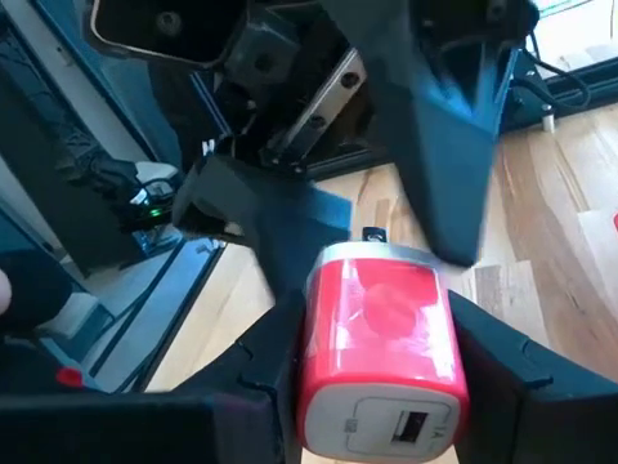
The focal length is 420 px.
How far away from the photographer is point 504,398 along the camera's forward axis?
2.51 inches

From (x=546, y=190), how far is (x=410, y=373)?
383 millimetres

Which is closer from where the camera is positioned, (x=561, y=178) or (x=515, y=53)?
(x=515, y=53)

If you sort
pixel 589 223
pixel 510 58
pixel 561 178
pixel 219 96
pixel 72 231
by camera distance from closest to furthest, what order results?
pixel 510 58
pixel 219 96
pixel 589 223
pixel 561 178
pixel 72 231

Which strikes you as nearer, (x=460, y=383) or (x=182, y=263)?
(x=460, y=383)

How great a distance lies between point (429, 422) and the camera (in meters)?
0.07

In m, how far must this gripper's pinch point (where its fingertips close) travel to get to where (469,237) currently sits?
0.03

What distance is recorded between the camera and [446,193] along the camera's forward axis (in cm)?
8.8

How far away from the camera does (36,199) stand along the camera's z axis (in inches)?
104.97

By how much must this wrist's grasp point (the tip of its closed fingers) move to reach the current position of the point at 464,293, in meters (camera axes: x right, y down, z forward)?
(0.109, 0.032, 0.224)

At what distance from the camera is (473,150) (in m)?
0.10

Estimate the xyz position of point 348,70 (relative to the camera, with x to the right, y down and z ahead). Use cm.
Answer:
(1.3, -5.2, 13.3)

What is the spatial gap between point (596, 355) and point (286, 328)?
0.841 ft

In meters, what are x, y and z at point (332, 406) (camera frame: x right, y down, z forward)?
(0.004, 0.029, 0.069)

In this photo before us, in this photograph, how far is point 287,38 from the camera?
5.22 inches

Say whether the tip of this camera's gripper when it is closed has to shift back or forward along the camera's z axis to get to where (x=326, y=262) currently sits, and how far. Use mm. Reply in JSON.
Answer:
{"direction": "back", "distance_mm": 18}

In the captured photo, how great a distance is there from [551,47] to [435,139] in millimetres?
661

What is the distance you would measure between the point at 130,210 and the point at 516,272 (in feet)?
2.10

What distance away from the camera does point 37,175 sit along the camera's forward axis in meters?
2.56

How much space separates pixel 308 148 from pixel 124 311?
95.07 inches

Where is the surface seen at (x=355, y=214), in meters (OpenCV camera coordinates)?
(0.057, -0.021, 0.493)

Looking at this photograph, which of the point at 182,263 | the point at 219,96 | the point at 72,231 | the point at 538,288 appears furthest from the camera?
the point at 72,231

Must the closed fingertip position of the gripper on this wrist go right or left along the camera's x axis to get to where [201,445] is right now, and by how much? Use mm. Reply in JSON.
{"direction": "left", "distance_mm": 27}

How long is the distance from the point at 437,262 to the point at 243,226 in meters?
0.08

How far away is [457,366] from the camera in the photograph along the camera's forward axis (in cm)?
7.1

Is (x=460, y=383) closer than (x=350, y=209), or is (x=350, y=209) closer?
(x=460, y=383)

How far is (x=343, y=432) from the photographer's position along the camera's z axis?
2.87 inches
